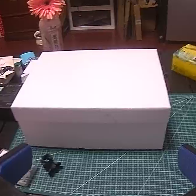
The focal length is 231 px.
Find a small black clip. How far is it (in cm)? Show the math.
Position in the image: (50, 166)
Edges: (42, 155), (57, 172)
Size in the image = sqrt((57 - 42)**2 + (172 - 155)**2) = 23 px
Real size ~ 4.3 cm
Depth = focal length * real size / size in the image = 231 * 4.3 / 23 = 43.2 cm
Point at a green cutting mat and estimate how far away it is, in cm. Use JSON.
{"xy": [123, 170], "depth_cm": 41.7}
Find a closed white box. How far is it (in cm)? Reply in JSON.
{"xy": [95, 96], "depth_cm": 41.5}
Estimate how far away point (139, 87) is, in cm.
42.9
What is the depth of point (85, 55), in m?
0.541
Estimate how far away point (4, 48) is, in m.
2.079
